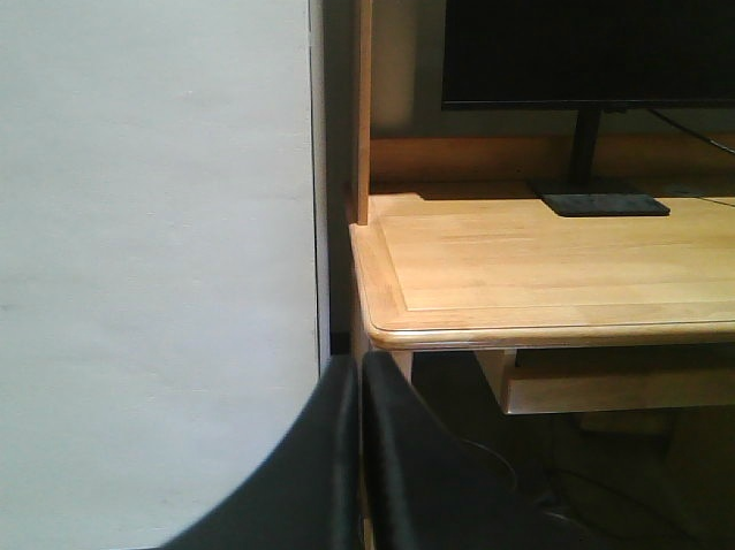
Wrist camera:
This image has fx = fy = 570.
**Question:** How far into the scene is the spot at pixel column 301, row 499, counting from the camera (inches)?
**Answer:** Estimated at 2.7 in.

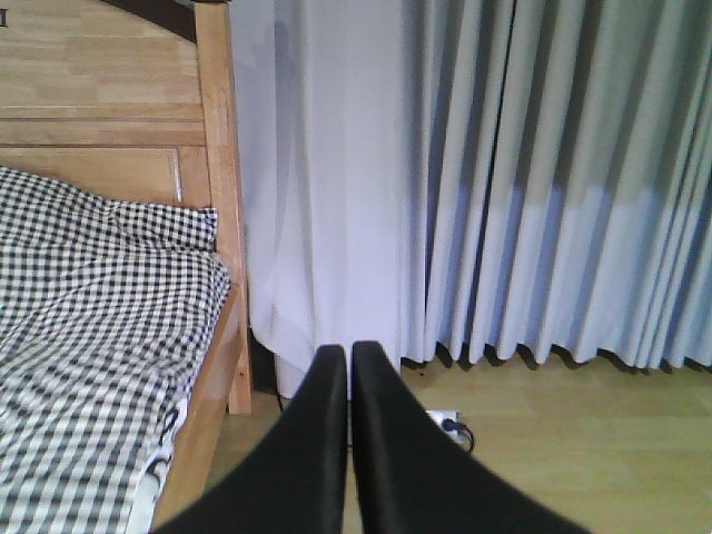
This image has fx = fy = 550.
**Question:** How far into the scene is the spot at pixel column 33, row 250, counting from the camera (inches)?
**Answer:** Estimated at 41.9 in.

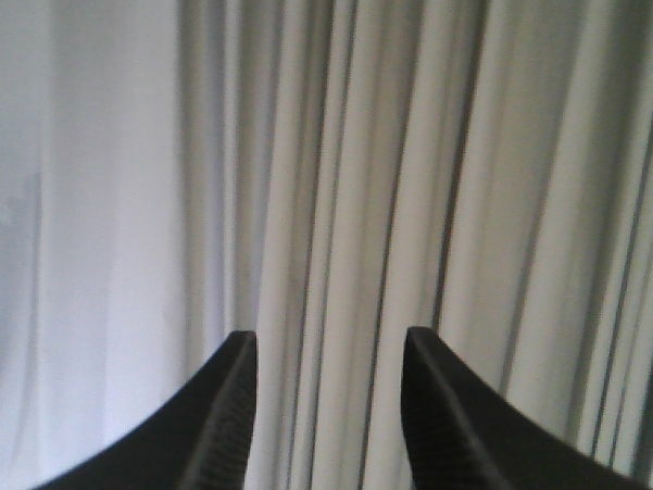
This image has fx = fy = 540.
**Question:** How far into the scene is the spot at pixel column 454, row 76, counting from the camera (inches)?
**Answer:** Estimated at 37.2 in.

